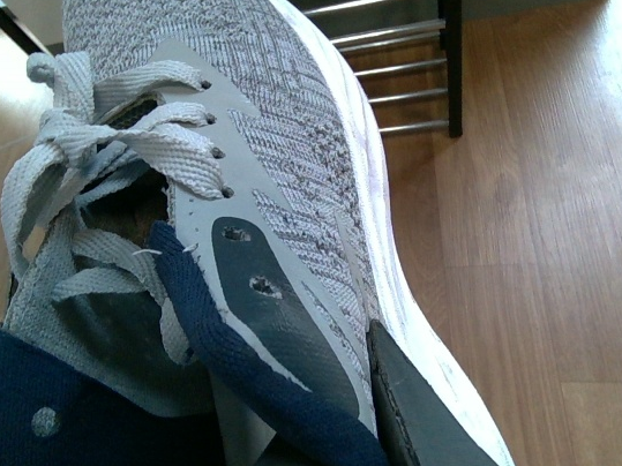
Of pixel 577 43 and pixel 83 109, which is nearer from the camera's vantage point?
pixel 83 109

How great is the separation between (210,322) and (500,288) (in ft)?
1.746

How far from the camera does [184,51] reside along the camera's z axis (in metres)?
0.130

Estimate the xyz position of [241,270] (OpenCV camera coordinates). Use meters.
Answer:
(-0.011, 0.006, 0.075)

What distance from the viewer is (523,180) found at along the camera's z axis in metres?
0.594

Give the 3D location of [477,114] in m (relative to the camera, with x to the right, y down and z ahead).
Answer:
(0.241, -0.172, 0.659)

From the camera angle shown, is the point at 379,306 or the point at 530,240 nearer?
the point at 379,306

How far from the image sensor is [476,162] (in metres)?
0.624

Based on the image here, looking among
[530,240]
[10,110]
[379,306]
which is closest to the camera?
[379,306]

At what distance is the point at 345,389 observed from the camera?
71 mm

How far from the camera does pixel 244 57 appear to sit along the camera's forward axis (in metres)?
0.128

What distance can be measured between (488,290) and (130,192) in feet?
1.669

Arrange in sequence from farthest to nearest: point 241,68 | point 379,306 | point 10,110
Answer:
point 10,110 → point 241,68 → point 379,306

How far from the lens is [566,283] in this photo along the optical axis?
52.2cm

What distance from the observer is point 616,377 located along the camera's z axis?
466mm

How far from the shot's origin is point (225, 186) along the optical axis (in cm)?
9.2

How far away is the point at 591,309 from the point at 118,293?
0.540 metres

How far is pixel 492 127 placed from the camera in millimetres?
643

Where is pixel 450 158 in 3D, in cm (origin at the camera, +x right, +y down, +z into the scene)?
(19.5, -10.4, 63.6)

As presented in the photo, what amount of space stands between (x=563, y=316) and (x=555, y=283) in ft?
0.131

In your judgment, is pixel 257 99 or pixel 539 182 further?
pixel 539 182
